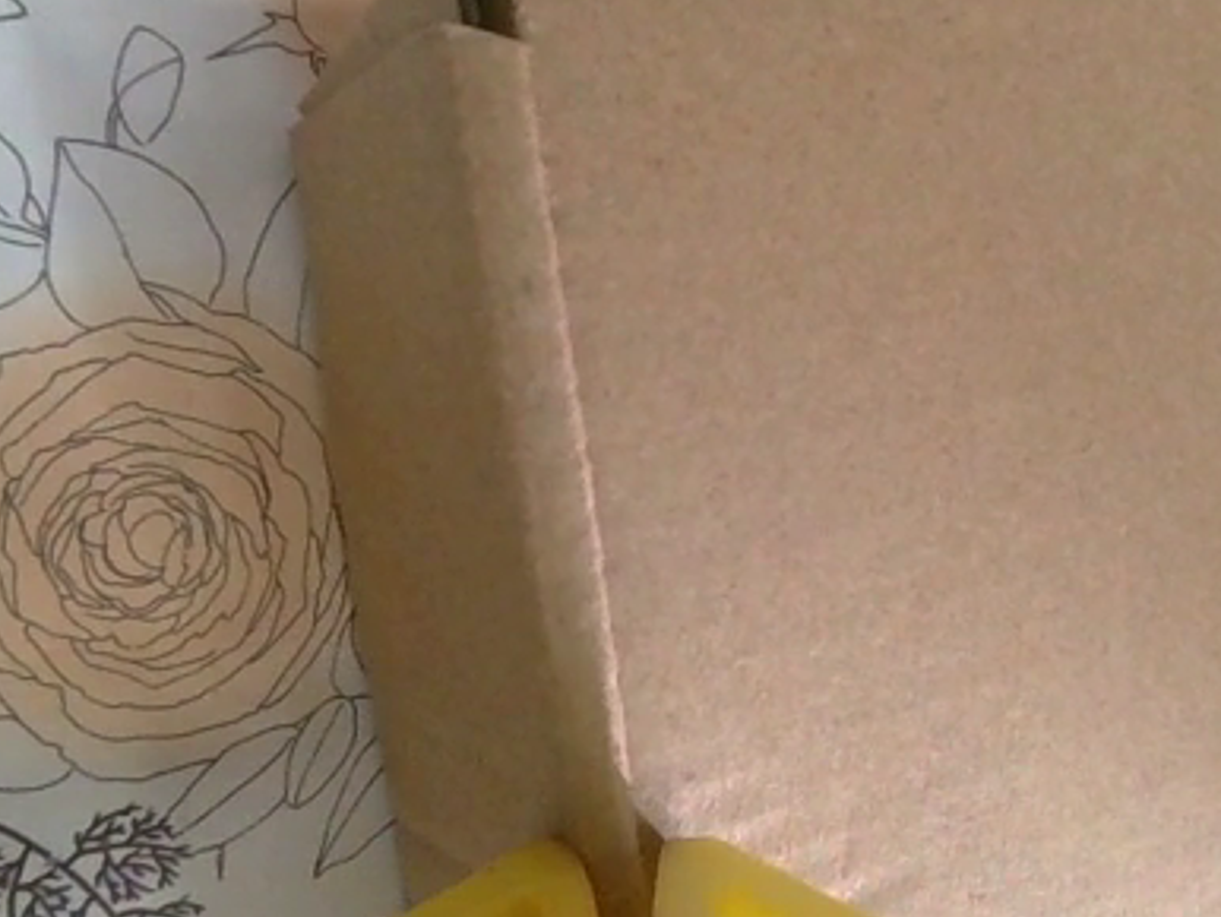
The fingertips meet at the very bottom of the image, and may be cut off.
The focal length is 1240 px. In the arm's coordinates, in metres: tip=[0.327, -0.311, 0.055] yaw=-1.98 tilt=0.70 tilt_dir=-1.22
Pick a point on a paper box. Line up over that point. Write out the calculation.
Paper box: pixel (1013, 431)
Where the gripper would land: (504, 840)
Gap right in the image: about 0.041 m
Gap up in the image: about 0.037 m
Image right, in the arm's axes = (cos(yaw), sin(yaw)) = (cos(-1.98), sin(-1.98)) = (-0.398, -0.917)
Image up, in the arm's axes = (-sin(yaw), cos(yaw)) = (0.917, -0.398)
Move = gap right * image right + gap up * image up = 0.041 * (-0.398, -0.917) + 0.037 * (0.917, -0.398) = (0.018, -0.052) m
Target = tip + move = (0.327, -0.311) + (0.018, -0.052) = (0.345, -0.363) m
Distance to move = sqrt(0.018^2 + (-0.052)^2) = 0.055 m
Lined up before the move (within 0.02 m)? 0.055 >= 0.02, so no
